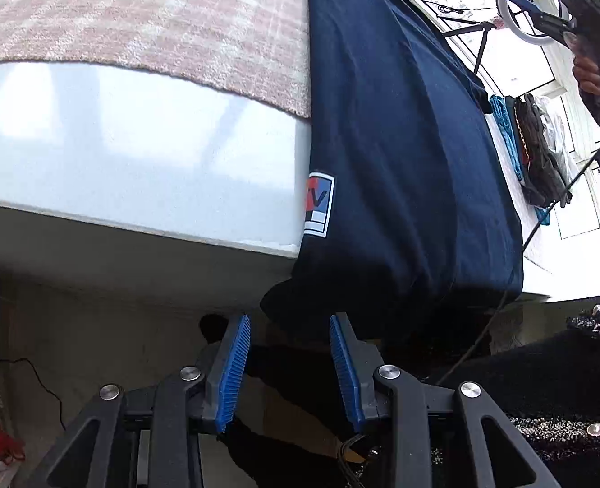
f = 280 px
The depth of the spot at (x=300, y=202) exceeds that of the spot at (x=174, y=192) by 3.5 cm.
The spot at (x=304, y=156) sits 16.6 cm from the camera.
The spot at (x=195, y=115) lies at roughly 13.3 cm from the camera.
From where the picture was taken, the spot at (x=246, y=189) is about 14.0 cm away.
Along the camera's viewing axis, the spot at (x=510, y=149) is 50.6 cm out.
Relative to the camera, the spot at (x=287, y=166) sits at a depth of 15.7 cm.
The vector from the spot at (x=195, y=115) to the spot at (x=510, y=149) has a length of 70.6 cm.
